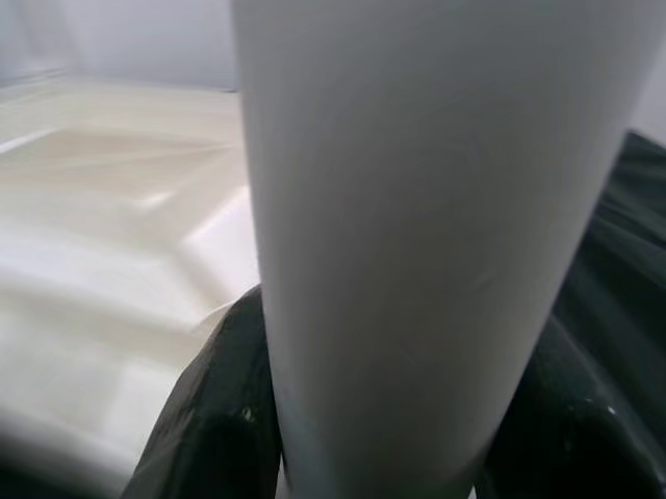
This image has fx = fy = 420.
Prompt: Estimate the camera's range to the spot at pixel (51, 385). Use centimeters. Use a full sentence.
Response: The distance between the lens and the spot at pixel (51, 385) is 17 cm.

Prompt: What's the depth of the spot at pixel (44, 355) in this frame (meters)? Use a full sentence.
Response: The spot at pixel (44, 355) has a depth from the camera of 0.18 m.

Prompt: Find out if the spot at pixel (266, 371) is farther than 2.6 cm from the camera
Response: Yep.

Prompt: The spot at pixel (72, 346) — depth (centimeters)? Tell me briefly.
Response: The spot at pixel (72, 346) sits 19 cm from the camera.

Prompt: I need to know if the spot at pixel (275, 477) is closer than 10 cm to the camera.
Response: Yep.

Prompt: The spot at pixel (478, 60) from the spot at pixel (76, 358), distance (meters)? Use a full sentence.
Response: A straight line from the spot at pixel (478, 60) to the spot at pixel (76, 358) would be 0.20 m long.

